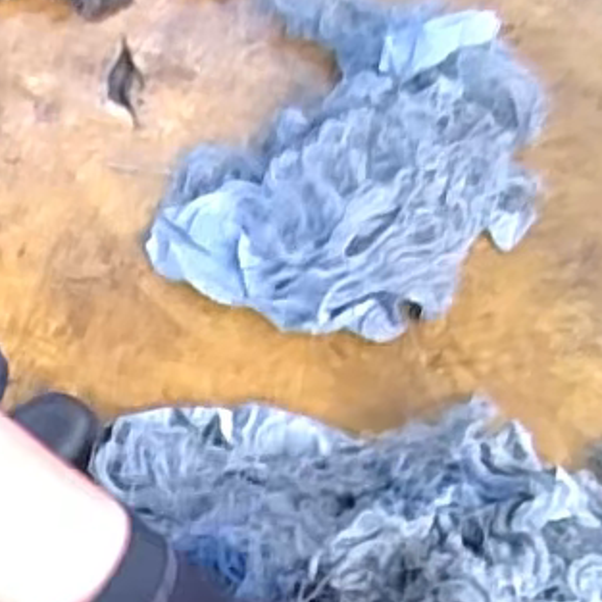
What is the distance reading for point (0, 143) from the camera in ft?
3.62

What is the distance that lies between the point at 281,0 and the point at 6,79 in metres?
0.32

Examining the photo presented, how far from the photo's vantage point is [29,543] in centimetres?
35.3

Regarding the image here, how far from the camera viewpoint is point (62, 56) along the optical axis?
118.3 cm

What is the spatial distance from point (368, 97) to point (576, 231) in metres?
0.25

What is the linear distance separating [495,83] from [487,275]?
7.97 inches

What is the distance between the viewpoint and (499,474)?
80.3 centimetres

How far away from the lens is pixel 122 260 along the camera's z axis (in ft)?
3.31

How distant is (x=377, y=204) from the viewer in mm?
984

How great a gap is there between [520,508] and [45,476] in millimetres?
465

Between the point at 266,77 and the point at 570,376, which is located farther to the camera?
the point at 266,77

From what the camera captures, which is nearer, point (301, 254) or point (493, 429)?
point (493, 429)

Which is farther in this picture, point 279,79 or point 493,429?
point 279,79

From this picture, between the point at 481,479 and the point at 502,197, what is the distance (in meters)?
0.35

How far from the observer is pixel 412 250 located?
97.7cm

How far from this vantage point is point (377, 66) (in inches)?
42.86

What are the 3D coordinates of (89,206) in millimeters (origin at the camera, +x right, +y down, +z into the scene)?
(-206, -92, 1054)

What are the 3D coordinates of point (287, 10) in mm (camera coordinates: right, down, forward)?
(-15, -334, 1233)

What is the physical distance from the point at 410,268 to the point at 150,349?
0.796 feet

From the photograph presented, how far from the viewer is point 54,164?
1092mm

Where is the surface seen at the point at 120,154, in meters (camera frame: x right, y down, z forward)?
(-0.184, -0.149, 1.097)

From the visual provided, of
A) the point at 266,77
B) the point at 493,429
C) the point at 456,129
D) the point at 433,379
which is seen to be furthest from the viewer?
the point at 266,77

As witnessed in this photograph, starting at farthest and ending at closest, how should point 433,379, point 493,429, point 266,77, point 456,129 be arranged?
1. point 266,77
2. point 456,129
3. point 433,379
4. point 493,429
